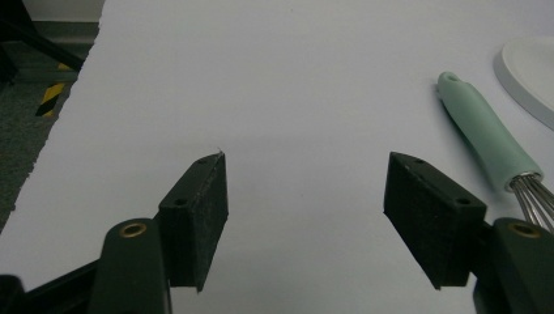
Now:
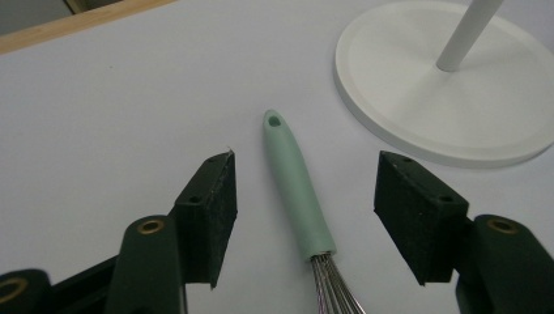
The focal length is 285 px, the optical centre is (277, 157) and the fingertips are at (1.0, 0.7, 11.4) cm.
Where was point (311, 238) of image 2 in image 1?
[511, 163]
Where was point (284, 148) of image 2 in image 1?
[470, 94]
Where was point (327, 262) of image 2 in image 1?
[533, 180]
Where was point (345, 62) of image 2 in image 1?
[511, 58]
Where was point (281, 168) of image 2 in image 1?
[468, 108]
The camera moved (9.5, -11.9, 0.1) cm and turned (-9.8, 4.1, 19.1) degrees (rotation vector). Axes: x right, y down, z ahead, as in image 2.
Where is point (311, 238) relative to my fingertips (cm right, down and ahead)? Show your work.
Match in image 1: (511, 163)
Lens distortion: small
With the camera's turn undone = (511, 163) rotated by (9.8, -4.1, -19.1) degrees = (468, 43)
Parallax in y = 43 − 238 = -195 px
Pixels from centre = 43 − 157 = -114 px
Depth = (focal length × move down − pixels from centre × move ahead) / parallax = (285 × (-11.9) − (-114) × 0.1) / (-195) = (-3391.5 − (-11.4)) / (-195) = -3380.1 / (-195) = 17.3 cm
Right of the camera = (x − centre x) × depth / focal length = (311 − 277) × 17.3 / 285 = 2.1 cm
Down from the camera = (y − centre y) × depth / focal length = (238 − 157) × 17.3 / 285 = 4.9 cm
From the fingertips = (right, down, depth) − fingertips = (2.1, 4.9, 17.3) − (1.0, 0.7, 11.4) = (1.1, 4.2, 5.9) cm
Between the fingers? no
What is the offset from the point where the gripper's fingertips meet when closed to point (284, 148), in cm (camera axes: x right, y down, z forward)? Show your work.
Match in image 1: (470, 94)
Lens distortion: small
With the camera's turn undone = (470, 94) rotated by (9.8, -4.1, -19.1) degrees = (415, -15)
Parallax in y = -15 − 148 = -163 px
Pixels from centre = -15 − 157 = -172 px
Depth = (focal length × move down − pixels from centre × move ahead) / parallax = (285 × (-11.9) − (-172) × 0.1) / (-163) = (-3391.5 − (-17.2)) / (-163) = -3374.3 / (-163) = 20.7 cm
Right of the camera = (x − centre x) × depth / focal length = (284 − 277) × 20.7 / 285 = 0.5 cm
Down from the camera = (y − centre y) × depth / focal length = (148 − 157) × 20.7 / 285 = -0.7 cm
From the fingertips = (right, down, depth) − fingertips = (0.5, -0.7, 20.7) − (1.0, 0.7, 11.4) = (-0.5, -1.4, 9.3) cm
Between the fingers? no
